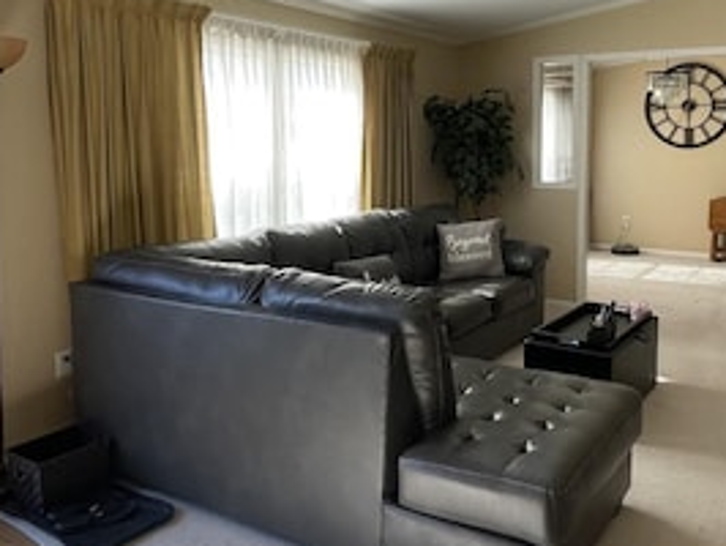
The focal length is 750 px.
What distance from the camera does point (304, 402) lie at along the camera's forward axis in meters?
2.49

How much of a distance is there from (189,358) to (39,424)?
105cm

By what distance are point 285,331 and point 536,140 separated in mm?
3996

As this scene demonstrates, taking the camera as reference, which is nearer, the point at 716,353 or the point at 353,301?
the point at 353,301

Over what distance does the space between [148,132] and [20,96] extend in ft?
1.92

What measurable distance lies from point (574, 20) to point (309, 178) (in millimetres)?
2566

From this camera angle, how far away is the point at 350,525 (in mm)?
2456

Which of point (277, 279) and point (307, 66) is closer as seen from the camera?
point (277, 279)

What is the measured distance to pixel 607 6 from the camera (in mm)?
5384

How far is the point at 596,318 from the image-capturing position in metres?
3.78

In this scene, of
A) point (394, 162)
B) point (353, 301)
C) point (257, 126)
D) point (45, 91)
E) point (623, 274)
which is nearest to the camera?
point (353, 301)

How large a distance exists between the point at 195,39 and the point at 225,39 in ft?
1.07

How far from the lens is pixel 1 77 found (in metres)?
3.09

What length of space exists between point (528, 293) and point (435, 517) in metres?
2.71

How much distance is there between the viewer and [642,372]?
370cm

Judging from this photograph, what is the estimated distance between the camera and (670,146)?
7875 mm

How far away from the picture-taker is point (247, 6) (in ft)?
13.6

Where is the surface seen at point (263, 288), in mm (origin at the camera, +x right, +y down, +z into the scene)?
(-331, 37, 2669)

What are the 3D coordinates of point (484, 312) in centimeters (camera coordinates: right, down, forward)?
(70, 20, 420)

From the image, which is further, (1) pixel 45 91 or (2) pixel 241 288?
(1) pixel 45 91

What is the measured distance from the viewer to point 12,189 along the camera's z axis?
3195 mm

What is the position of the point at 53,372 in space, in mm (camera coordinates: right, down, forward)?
(-1315, 406, 3462)

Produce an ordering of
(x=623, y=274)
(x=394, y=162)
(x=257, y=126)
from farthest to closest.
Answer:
(x=623, y=274) → (x=394, y=162) → (x=257, y=126)
